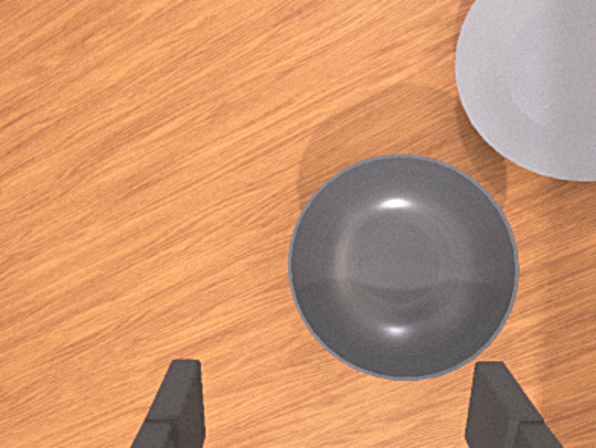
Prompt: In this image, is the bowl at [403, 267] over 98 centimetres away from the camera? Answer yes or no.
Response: no

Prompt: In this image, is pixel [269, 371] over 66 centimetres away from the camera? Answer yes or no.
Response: no

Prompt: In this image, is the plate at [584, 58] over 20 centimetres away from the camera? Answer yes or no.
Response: yes

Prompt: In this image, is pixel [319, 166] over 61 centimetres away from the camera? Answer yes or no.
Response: no

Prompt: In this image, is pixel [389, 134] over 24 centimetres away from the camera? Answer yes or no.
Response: yes

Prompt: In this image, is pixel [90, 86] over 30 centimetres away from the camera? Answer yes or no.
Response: yes

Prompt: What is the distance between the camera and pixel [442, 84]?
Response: 41.4 centimetres

